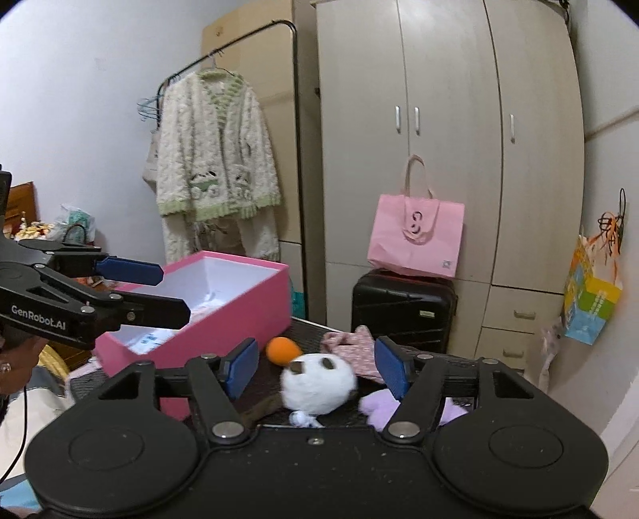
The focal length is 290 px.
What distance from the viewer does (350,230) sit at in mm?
1192

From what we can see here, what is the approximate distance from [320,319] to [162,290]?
1059mm

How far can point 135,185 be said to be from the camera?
1394mm

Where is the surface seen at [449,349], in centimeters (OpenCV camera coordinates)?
(58.2, 31.0, 117.0)

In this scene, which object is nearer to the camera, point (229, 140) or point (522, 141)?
point (522, 141)

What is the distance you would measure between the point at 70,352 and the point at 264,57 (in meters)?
1.626

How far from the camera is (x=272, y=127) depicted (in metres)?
1.295

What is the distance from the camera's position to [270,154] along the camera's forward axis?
1.247 m

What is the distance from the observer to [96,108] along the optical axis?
1.056 metres

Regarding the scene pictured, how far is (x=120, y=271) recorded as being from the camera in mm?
204

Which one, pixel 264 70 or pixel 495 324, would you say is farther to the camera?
pixel 264 70

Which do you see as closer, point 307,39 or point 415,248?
point 415,248

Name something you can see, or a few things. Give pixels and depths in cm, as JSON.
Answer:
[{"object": "white plush", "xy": [318, 384], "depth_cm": 30.3}, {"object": "pink box", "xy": [224, 307], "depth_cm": 35.1}]

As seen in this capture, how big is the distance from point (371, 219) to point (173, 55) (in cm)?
158.6

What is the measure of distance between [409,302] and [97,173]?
1.592m

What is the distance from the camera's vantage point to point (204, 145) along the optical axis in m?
1.030

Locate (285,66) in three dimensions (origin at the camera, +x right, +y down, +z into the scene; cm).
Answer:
(-13.6, -100.1, 114.6)

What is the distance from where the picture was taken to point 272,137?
1.316 metres
